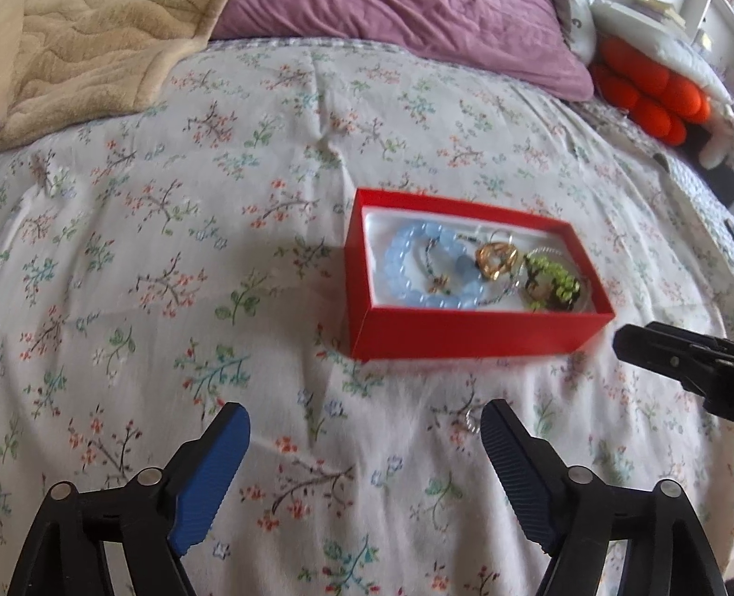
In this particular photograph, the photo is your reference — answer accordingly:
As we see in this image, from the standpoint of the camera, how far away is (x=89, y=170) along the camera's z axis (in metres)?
0.265

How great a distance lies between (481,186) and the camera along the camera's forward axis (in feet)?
1.051

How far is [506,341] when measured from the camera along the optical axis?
200 mm

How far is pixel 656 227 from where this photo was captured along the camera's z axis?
0.369 meters

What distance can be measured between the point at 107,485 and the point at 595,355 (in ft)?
1.172

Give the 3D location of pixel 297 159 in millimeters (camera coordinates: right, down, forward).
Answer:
(-64, -127, 291)

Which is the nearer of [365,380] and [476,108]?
[365,380]

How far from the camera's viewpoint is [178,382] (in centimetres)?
17.1

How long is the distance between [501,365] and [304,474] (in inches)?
5.74

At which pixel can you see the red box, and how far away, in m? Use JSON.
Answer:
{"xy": [461, 335], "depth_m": 0.188}

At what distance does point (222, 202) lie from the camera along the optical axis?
0.246 m

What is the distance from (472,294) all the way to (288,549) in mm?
177

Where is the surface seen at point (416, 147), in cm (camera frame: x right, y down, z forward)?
(5.1, -15.8, 33.1)

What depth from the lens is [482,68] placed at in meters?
0.522

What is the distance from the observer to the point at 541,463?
0.073 metres

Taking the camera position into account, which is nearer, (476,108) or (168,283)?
(168,283)

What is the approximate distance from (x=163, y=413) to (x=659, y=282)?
506 millimetres

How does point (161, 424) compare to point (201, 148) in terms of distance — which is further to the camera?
point (201, 148)
